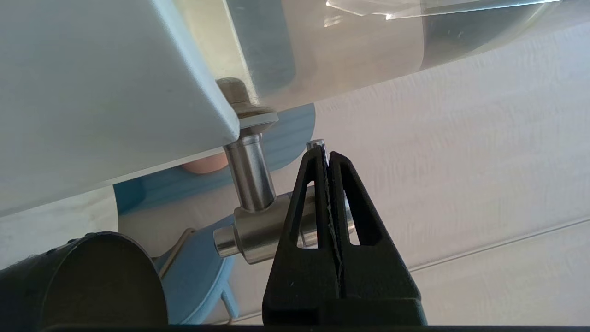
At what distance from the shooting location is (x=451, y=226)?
1205 mm

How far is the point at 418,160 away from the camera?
115.2 centimetres

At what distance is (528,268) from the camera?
1.25 metres

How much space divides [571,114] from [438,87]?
1.770 ft

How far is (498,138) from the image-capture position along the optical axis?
3.759ft

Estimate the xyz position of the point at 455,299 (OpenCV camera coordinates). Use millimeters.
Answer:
(683, 551, 1269)

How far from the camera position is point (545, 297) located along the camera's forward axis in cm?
127.8

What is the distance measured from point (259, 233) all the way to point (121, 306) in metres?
0.10

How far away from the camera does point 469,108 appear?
1.12 meters

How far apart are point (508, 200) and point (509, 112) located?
352 mm

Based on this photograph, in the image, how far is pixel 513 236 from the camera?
4.007 ft

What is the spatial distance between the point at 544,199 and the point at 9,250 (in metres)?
1.56

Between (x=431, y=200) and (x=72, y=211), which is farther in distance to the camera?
(x=431, y=200)

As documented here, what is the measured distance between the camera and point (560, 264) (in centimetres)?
125.3

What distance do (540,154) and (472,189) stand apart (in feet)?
0.96

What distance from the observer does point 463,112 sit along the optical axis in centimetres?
112.4

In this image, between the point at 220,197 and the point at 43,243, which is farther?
the point at 220,197

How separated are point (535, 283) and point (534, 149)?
1.910ft

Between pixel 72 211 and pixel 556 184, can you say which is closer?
pixel 72 211

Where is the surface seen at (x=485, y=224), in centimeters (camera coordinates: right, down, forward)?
(77.1, 22.2, 120.8)

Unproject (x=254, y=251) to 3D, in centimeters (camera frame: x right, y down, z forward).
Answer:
(-1.9, 3.6, 13.4)
